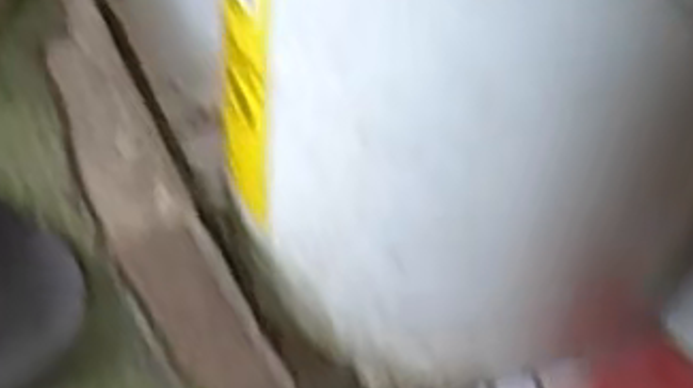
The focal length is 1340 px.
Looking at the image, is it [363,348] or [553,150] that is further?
[363,348]

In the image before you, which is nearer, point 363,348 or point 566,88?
point 566,88

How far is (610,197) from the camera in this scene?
661 millimetres

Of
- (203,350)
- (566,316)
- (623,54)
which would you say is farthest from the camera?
(566,316)

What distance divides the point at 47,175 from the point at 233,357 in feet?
0.548

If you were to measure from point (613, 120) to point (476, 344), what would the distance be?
173mm

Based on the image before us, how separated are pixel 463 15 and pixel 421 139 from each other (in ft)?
0.293

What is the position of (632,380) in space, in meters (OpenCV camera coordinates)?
(0.151, 0.099, 0.742)

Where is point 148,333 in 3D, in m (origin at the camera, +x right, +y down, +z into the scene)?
(-0.097, 0.068, 0.655)

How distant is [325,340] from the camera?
0.755 metres

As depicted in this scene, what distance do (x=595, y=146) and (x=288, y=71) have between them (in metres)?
0.154

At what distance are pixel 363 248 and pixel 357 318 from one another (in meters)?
0.050

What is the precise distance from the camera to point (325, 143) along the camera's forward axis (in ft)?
2.234

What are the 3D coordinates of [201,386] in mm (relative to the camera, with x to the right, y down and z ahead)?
(-70, 92, 647)

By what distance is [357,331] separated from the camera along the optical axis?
74.1 centimetres

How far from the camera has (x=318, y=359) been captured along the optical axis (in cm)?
76.7

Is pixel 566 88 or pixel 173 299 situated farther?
pixel 173 299

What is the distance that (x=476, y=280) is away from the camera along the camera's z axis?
0.697 m

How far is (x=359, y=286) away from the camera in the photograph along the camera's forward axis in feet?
2.374

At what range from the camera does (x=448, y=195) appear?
0.660 metres

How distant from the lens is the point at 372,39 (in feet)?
1.986

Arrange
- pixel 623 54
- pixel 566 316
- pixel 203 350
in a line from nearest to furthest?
1. pixel 623 54
2. pixel 203 350
3. pixel 566 316

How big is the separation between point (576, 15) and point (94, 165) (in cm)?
31.3
